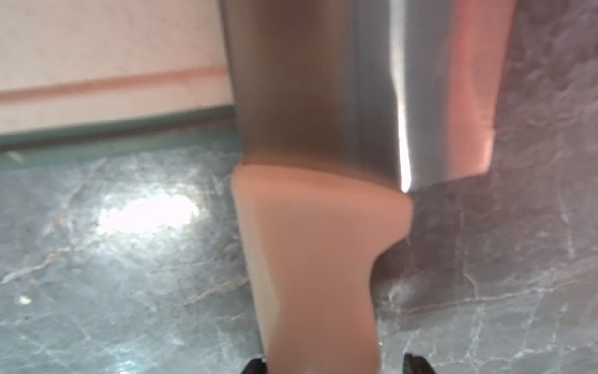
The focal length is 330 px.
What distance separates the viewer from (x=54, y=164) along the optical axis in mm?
71

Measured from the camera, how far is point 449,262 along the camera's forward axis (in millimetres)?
88

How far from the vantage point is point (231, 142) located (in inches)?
2.75

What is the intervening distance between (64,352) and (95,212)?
48mm

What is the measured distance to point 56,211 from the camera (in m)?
0.08

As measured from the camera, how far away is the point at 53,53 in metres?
0.06

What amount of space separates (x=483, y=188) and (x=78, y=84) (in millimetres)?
87

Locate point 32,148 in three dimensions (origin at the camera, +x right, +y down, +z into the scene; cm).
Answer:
(-5.0, -0.7, 6.8)

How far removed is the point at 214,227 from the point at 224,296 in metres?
0.02

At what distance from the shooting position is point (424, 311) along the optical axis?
0.10 meters

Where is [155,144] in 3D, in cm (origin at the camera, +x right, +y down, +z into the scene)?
(-2.8, -0.8, 6.9)

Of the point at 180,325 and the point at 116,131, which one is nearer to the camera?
the point at 116,131

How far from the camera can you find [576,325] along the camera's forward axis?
105 mm

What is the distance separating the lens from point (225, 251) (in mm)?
83

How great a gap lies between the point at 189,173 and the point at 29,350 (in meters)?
0.07

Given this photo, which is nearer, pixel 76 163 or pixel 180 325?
pixel 76 163
